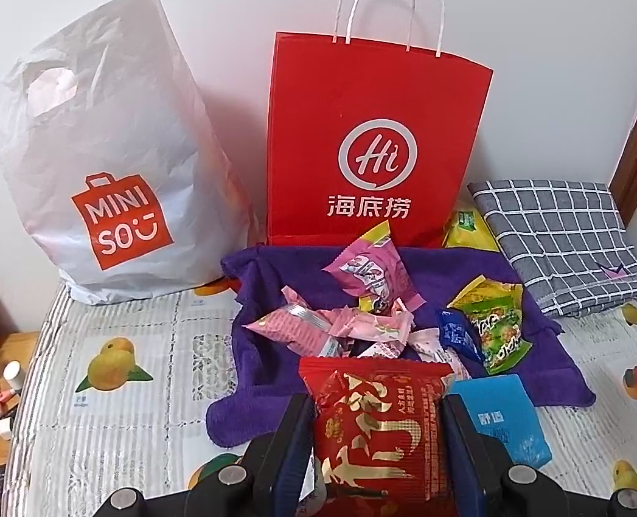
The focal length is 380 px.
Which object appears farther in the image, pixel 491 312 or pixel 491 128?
pixel 491 128

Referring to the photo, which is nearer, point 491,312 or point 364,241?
point 491,312

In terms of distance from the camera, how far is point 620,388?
326 millimetres

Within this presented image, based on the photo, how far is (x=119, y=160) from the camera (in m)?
0.29

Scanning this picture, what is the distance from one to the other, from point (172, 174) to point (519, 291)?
1.210 ft

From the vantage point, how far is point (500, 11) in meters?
0.40

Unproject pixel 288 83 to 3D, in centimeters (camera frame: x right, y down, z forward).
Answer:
(-3.3, -16.4, 32.4)

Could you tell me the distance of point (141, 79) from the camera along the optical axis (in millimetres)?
251

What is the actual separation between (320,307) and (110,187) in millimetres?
255

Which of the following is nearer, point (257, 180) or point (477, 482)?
point (477, 482)

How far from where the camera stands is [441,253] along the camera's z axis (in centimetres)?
46.3

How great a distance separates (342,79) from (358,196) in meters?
0.14

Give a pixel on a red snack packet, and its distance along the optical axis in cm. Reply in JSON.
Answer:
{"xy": [379, 434], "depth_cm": 9.3}

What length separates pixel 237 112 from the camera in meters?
0.45

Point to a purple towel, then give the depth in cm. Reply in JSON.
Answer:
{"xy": [553, 367], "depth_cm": 32.4}

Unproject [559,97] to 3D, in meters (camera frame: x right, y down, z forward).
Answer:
(0.384, -0.289, 0.489)

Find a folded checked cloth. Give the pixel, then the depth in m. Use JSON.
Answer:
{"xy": [559, 246], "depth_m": 0.487}

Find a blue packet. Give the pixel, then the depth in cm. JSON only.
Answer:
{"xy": [504, 422], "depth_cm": 23.9}

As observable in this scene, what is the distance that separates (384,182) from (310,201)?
83mm

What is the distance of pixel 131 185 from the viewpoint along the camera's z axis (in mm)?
314

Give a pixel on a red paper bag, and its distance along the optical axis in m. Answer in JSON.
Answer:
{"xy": [376, 142], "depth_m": 0.371}

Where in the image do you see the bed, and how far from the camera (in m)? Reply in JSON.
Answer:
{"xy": [139, 434], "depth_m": 0.274}

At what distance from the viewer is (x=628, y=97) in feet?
1.60
